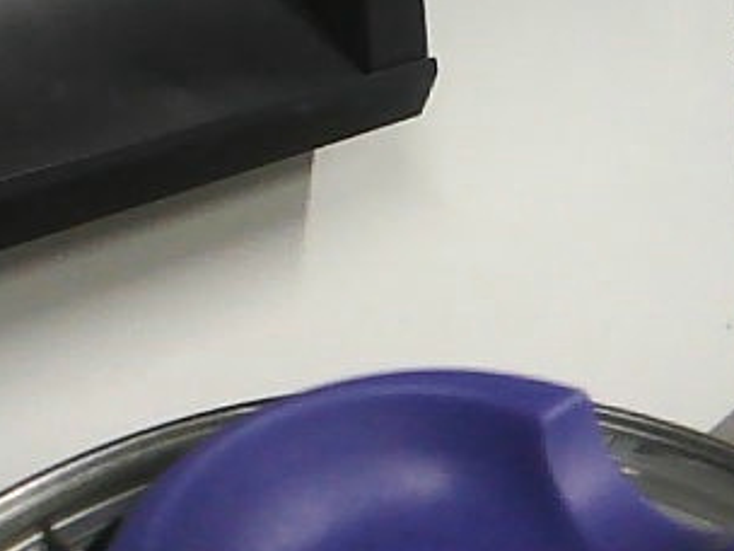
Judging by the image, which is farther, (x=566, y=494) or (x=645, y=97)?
(x=645, y=97)

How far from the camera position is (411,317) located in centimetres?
58.3

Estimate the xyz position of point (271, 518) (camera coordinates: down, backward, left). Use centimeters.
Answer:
(2.3, -11.4, 0.9)

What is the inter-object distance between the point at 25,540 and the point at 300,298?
0.34 metres

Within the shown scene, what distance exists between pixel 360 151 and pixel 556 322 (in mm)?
190

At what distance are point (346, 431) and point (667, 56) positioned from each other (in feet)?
2.08

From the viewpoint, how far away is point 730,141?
0.78 meters

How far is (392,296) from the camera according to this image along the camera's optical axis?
0.57m

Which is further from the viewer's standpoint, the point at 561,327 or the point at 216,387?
the point at 561,327

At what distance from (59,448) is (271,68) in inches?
6.37

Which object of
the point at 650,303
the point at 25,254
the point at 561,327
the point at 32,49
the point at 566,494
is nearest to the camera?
the point at 566,494

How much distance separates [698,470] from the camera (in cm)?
19.4

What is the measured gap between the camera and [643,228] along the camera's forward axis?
72.1 centimetres

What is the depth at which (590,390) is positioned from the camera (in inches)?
27.81

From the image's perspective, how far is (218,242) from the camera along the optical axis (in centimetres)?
49.1

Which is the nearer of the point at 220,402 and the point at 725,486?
the point at 725,486

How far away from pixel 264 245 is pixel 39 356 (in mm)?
108

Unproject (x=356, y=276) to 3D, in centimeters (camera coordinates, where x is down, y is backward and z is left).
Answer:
(0.1, -55.1, 0.5)

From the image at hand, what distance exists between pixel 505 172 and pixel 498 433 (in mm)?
509

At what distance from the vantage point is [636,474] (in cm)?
19.3

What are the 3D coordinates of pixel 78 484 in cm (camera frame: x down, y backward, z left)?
(3.3, -19.2, 4.5)

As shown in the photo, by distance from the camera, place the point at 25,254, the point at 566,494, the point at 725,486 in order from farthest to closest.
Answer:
the point at 25,254 > the point at 725,486 > the point at 566,494

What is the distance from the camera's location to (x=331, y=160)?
52.8 cm
